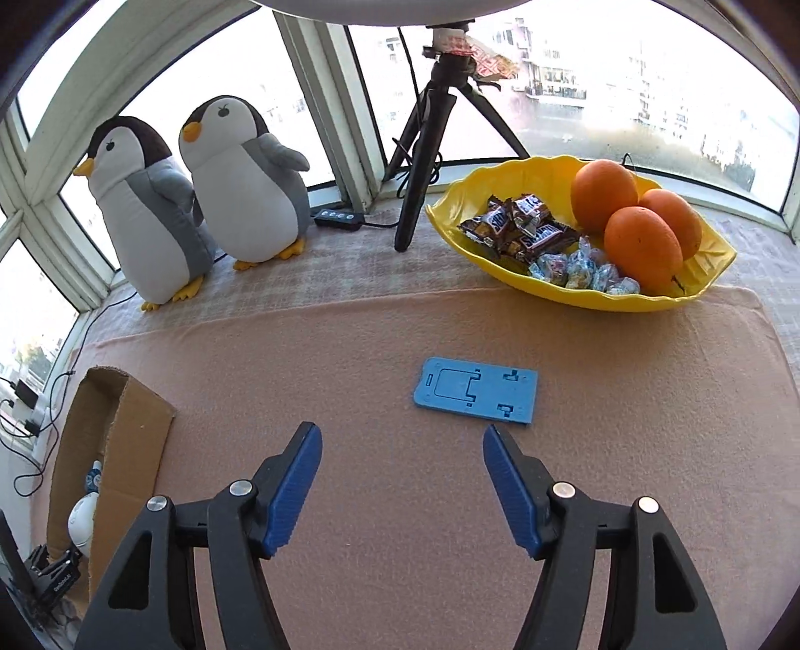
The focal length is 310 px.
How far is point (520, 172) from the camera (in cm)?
26.9
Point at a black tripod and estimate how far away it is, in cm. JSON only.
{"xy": [425, 150], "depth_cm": 22.8}
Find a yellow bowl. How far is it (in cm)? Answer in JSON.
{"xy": [580, 295], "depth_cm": 16.2}
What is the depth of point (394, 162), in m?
0.314
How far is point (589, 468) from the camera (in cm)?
15.2
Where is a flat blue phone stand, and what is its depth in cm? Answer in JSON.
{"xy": [478, 390], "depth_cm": 19.1}
